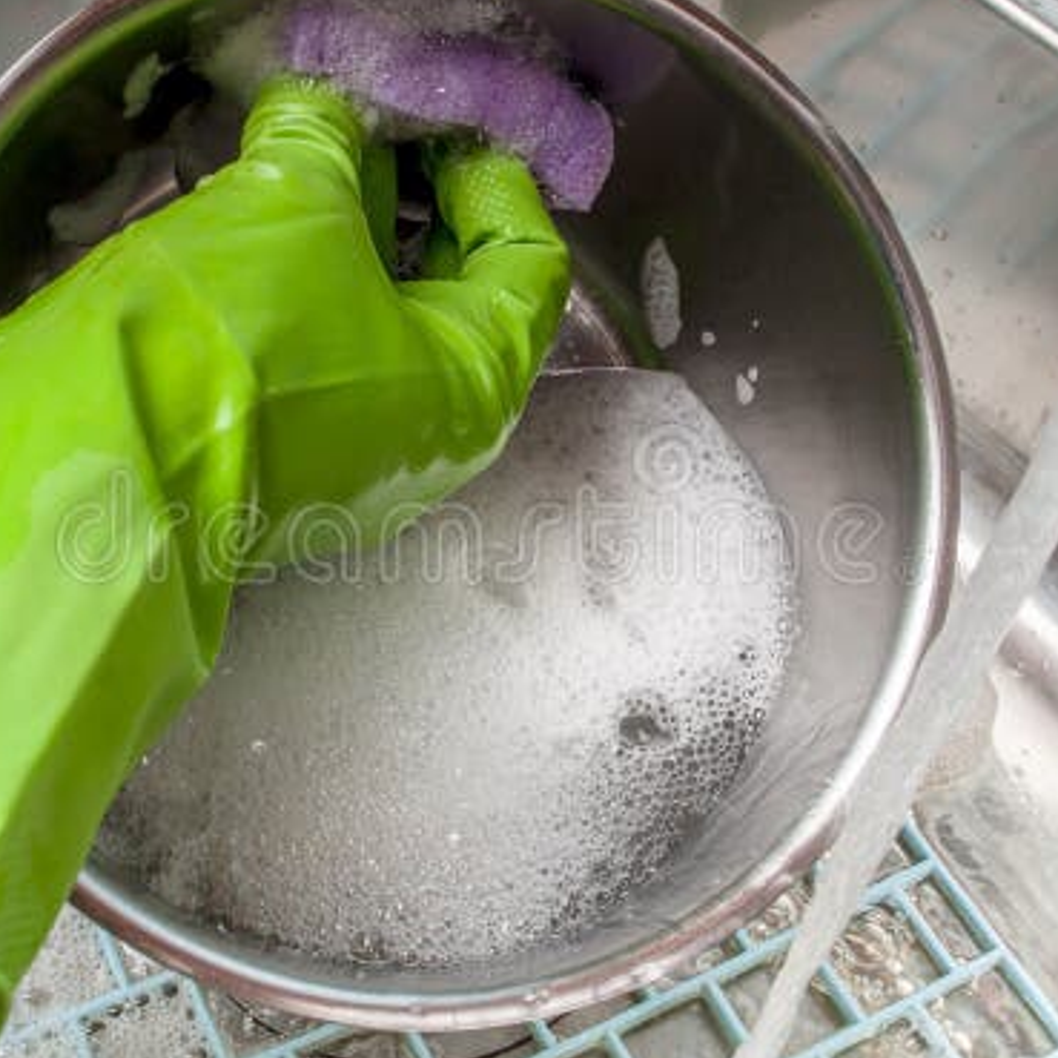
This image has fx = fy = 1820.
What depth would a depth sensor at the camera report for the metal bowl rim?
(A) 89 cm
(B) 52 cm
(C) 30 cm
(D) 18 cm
(C)
